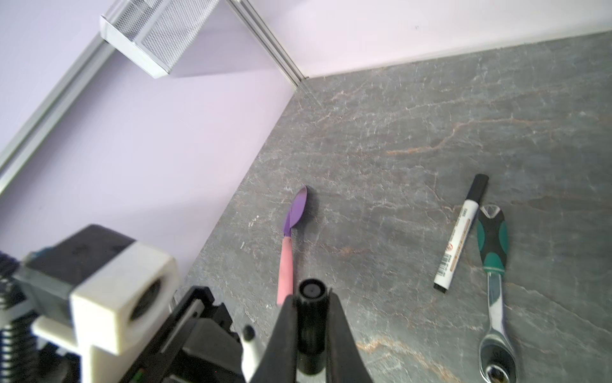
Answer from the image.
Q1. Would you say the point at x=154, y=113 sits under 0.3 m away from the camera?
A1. no

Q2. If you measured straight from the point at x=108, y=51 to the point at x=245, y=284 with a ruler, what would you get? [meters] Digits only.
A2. 0.503

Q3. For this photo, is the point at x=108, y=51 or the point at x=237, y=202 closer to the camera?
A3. point at x=108, y=51

